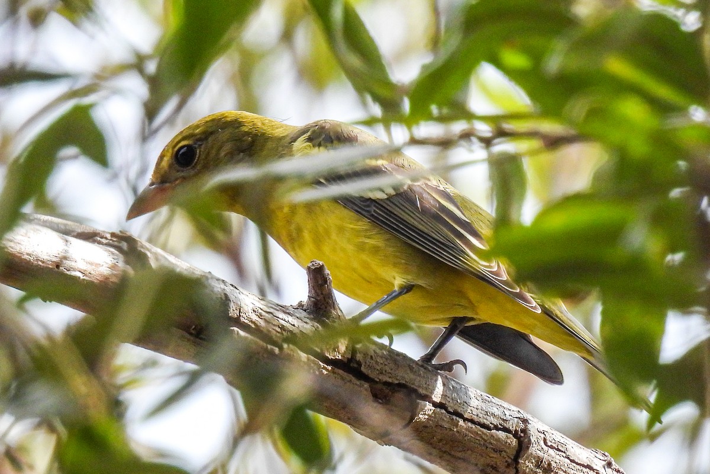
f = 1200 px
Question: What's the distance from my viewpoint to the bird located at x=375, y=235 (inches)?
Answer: Approx. 14.8 inches.

